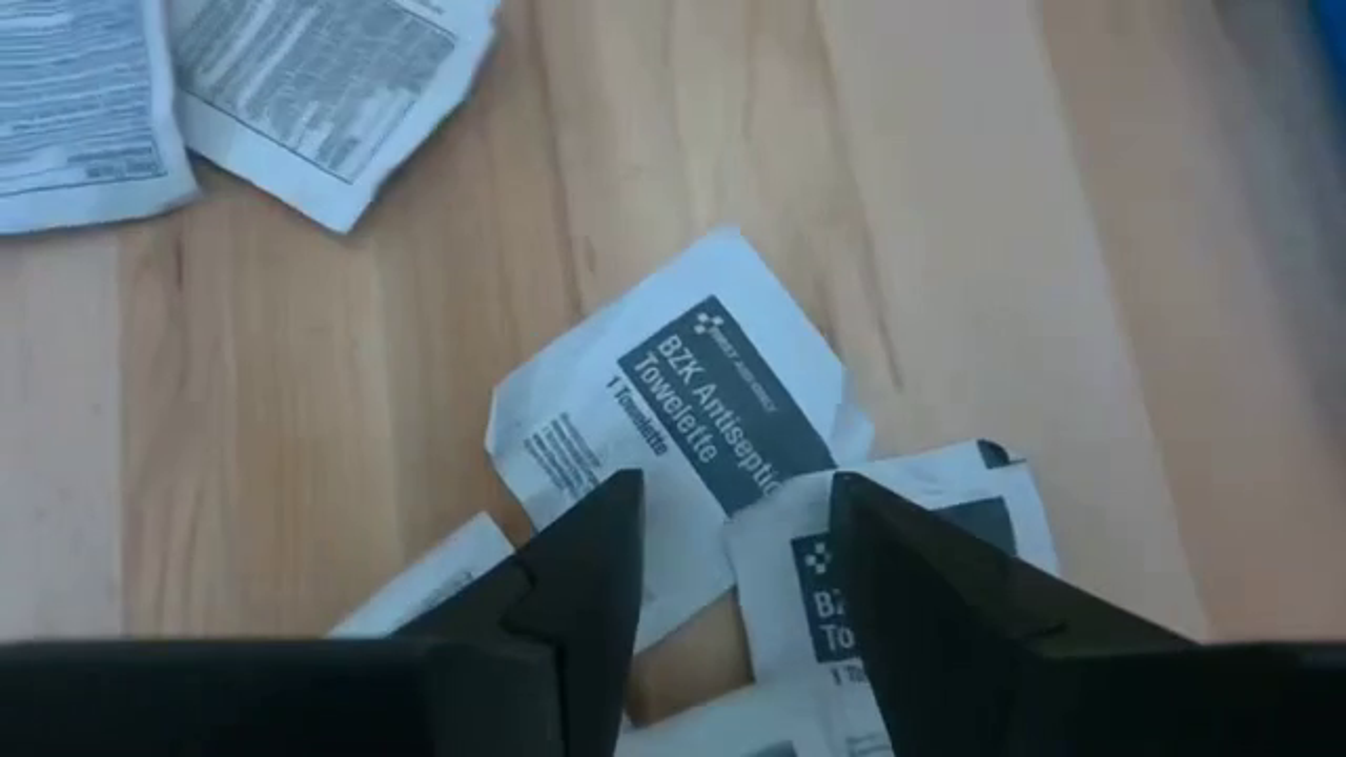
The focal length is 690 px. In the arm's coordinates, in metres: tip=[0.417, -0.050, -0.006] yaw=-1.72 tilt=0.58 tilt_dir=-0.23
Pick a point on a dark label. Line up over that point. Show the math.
Dark label: at (726, 411)
Spot straight below the gripper: (736, 498)
Offset right in the picture: about -0.001 m
Offset up in the picture: about 0.014 m
Picture right, in the arm's axes = (cos(yaw), sin(yaw)) = (cos(-1.72), sin(-1.72)) = (-0.149, -0.989)
Picture up, in the arm's axes = (-sin(yaw), cos(yaw)) = (0.989, -0.149)
Move = offset right * picture right + offset up * picture up = -0.001 * (-0.149, -0.989) + 0.014 * (0.989, -0.149) = (0.014, -0.001) m
Goal = tip + move = (0.417, -0.050) + (0.014, -0.001) = (0.431, -0.051) m
Distance to move = sqrt(0.014^2 + (-0.001)^2) = 0.014 m
Lined up before moving (within 0.02 m)? 0.014 < 0.02, so yes
